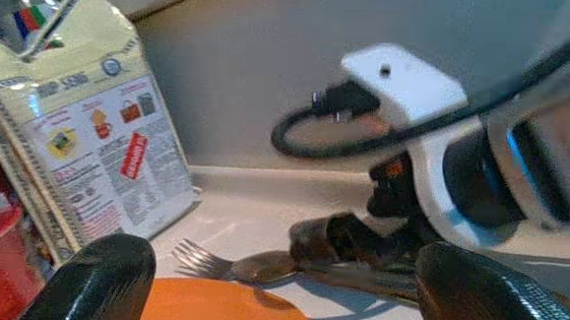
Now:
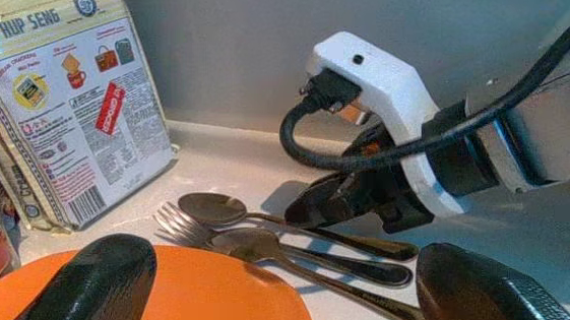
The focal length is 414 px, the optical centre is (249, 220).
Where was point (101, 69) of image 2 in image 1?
[125, 121]
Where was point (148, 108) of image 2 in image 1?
[170, 153]
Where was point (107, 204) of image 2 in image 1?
hidden
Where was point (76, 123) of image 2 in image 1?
[103, 169]
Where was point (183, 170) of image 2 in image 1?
[204, 210]
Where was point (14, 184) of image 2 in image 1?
[49, 229]
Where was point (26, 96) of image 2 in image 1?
[59, 147]
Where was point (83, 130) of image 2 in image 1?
[109, 176]
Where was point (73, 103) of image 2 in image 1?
[100, 151]
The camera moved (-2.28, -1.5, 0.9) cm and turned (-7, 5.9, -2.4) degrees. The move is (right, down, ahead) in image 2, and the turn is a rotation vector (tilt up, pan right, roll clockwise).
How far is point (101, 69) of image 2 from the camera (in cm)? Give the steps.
Same point in image 1: (125, 121)
Lens distortion: small
With the camera's turn undone = (125, 121) rotated by (7, -5.9, 2.4) degrees = (77, 54)
Parallax in x = 77 − 101 = -24 px
Pixels from centre = 77 − 249 = -172 px
Depth = (focal length × move right − pixels from centre × move ahead) / parallax = (414 × (-2.28) − (-172) × 0.9) / (-24) = (-943.92 − (-154.8)) / (-24) = -789.12 / (-24) = 32.9 cm
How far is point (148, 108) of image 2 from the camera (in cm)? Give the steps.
Same point in image 1: (170, 153)
Lens distortion: small
With the camera's turn undone = (170, 153) rotated by (7, -5.9, 2.4) degrees = (126, 93)
Parallax in x = 126 − 148 = -22 px
Pixels from centre = 126 − 249 = -123 px
Depth = (focal length × move right − pixels from centre × move ahead) / parallax = (414 × (-2.28) − (-123) × 0.9) / (-22) = (-943.92 − (-110.7)) / (-22) = -833.22 / (-22) = 37.9 cm
